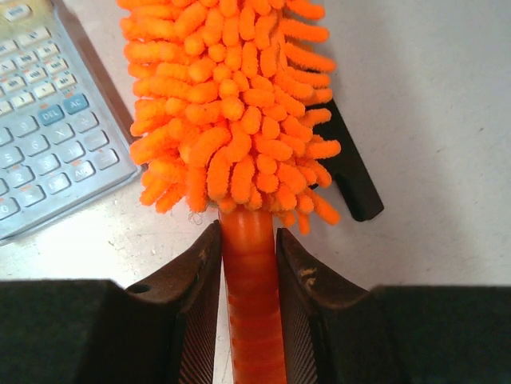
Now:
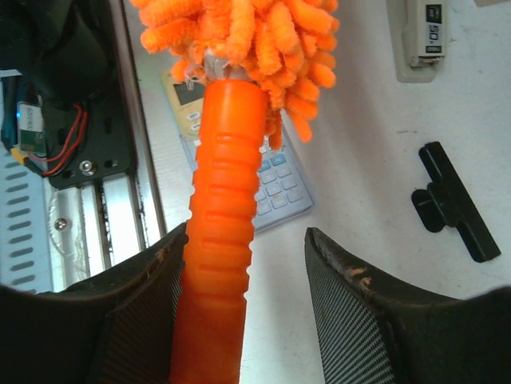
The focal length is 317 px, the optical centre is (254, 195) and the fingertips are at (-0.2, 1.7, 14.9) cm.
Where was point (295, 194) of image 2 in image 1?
[107, 157]
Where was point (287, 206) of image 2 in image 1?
[97, 177]
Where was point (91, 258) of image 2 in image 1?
out of view
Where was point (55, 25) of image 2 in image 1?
out of view
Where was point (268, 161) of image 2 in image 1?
[60, 107]
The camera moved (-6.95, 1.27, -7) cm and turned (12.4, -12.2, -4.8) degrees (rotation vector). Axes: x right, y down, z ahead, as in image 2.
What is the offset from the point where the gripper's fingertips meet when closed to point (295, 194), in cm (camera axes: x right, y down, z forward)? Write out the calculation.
Same point in image 1: (107, 157)
Lens distortion: small
Corrected for the turn = (107, 157) rotated by (-12.4, 12.2, 4.8) degrees = (184, 218)
Parallax in x = 184 − 295 = -111 px
Pixels from centre = 184 − 254 = -70 px
Depth = (focal length × move right − pixels from centre × move ahead) / parallax = (317 × (-6.95) − (-70) × (-7)) / (-111) = (-2203.15 − 490) / (-111) = -2693.15 / (-111) = 24.3 cm
Right of the camera = (x − centre x) × depth / focal length = (295 − 254) × 24.3 / 317 = 3.1 cm
Down from the camera = (y − centre y) × depth / focal length = (194 − 195) × 24.3 / 317 = -0.1 cm
From the fingertips = (right, down, depth) − fingertips = (3.1, -0.1, 24.3) − (-0.2, 1.7, 14.9) = (3.3, -1.8, 9.4) cm
Between the fingers? no
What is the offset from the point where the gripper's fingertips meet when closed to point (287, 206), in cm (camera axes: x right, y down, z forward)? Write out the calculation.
Same point in image 1: (97, 177)
Lens distortion: small
Corrected for the turn = (97, 177) rotated by (-12.4, 12.2, 4.8) degrees = (173, 235)
Parallax in x = 173 − 287 = -114 px
Pixels from centre = 173 − 254 = -81 px
Depth = (focal length × move right − pixels from centre × move ahead) / parallax = (317 × (-6.95) − (-81) × (-7)) / (-114) = (-2203.15 − 567) / (-114) = -2770.15 / (-114) = 24.3 cm
Right of the camera = (x − centre x) × depth / focal length = (287 − 254) × 24.3 / 317 = 2.5 cm
Down from the camera = (y − centre y) × depth / focal length = (206 − 195) × 24.3 / 317 = 0.8 cm
From the fingertips = (right, down, depth) − fingertips = (2.5, 0.8, 24.3) − (-0.2, 1.7, 14.9) = (2.7, -0.9, 9.4) cm
Between the fingers? no
